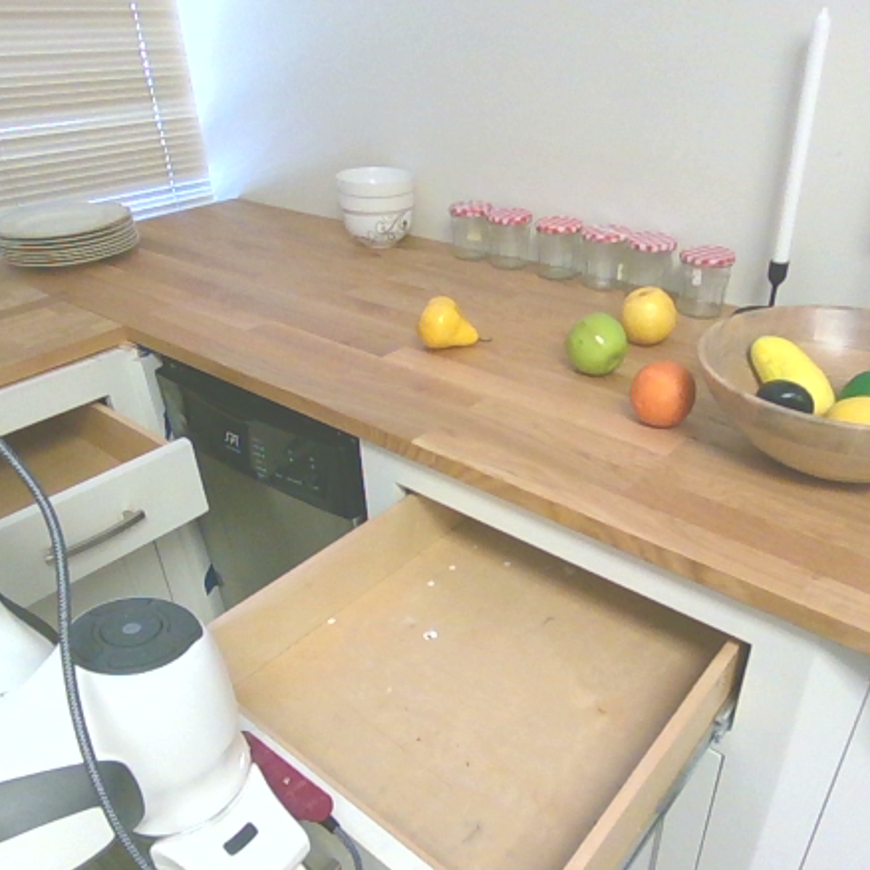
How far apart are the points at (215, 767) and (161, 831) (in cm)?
4.8
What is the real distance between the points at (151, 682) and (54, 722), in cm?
4.9
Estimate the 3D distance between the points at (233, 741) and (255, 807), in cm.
4.7
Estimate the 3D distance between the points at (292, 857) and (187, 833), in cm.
6.6
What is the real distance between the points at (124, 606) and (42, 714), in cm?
7.0
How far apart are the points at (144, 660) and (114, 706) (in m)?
0.03
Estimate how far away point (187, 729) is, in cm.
43.3
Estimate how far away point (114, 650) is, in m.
0.41
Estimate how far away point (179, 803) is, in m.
0.46
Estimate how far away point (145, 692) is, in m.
0.41
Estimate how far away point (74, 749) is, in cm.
39.7
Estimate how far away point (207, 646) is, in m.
0.45
